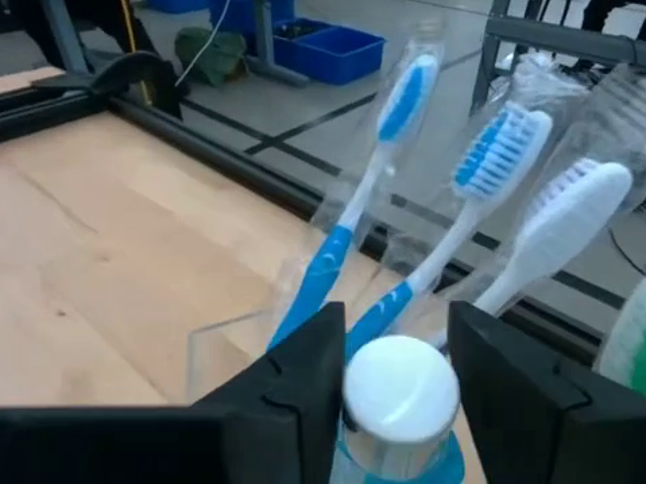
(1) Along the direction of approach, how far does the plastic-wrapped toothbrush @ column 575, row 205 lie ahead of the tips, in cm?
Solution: 1.1 centimetres.
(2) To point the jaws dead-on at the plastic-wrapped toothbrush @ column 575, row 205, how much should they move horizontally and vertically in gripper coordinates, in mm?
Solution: 46 millimetres right / 26 millimetres up.
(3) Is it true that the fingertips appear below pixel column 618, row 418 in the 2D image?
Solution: No.
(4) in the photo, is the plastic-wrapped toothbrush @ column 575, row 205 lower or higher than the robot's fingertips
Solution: Higher.
